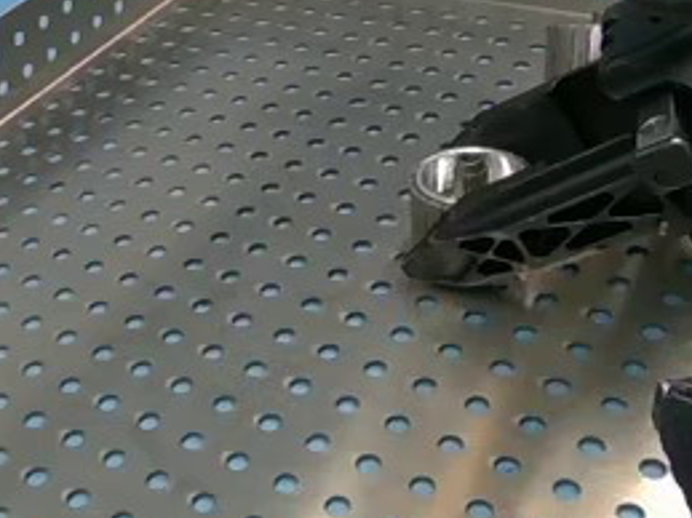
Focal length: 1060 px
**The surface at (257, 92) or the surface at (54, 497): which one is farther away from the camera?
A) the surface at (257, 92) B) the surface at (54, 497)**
A) the surface at (257, 92)

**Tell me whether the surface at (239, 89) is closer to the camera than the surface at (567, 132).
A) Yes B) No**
B) No

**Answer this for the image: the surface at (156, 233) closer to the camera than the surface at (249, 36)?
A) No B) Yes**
B) Yes

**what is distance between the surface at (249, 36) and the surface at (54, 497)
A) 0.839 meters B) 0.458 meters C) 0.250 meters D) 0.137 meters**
C) 0.250 meters

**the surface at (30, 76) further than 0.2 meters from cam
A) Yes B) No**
A) Yes

